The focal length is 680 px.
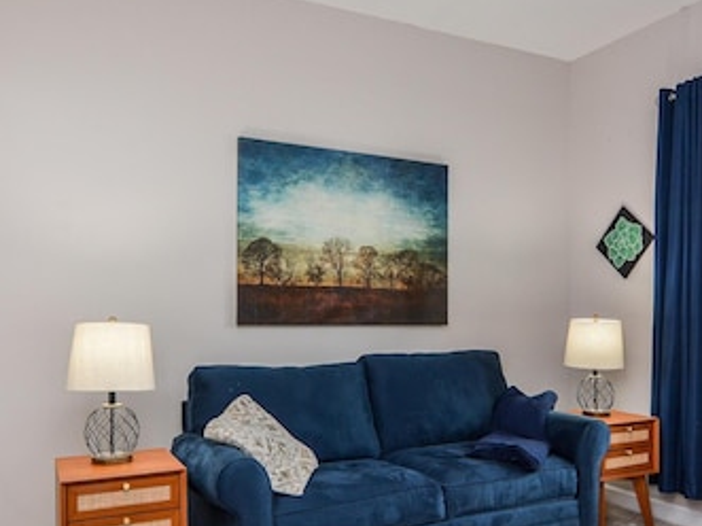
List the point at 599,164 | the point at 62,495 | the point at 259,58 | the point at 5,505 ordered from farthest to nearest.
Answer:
the point at 599,164 > the point at 259,58 > the point at 5,505 > the point at 62,495

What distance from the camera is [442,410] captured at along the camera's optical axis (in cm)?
340

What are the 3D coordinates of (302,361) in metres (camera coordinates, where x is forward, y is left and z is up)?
(3.53, 0.25, -0.52)

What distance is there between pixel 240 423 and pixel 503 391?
1.58 metres

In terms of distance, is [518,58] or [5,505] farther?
[518,58]

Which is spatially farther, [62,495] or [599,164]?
[599,164]

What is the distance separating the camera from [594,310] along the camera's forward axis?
13.7ft

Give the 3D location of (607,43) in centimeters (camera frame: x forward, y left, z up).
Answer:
(421, -156, 132)

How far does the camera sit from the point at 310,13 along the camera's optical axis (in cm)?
371

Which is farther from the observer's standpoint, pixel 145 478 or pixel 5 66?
pixel 5 66

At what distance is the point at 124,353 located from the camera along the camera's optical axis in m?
2.47

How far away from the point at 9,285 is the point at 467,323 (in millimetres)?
2423

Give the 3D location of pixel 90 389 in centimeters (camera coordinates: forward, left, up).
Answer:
(242, 93, -45)

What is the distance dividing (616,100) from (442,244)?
140cm

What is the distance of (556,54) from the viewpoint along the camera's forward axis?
4.40m

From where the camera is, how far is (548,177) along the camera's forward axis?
14.4ft

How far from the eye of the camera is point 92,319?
3.09 m

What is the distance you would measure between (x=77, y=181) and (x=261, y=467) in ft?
5.27

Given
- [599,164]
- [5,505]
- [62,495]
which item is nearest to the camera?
[62,495]

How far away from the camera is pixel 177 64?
3.37 metres

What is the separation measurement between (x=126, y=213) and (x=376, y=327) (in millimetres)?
1421

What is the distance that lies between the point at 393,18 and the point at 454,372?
1.98 m

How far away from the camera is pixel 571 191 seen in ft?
14.5
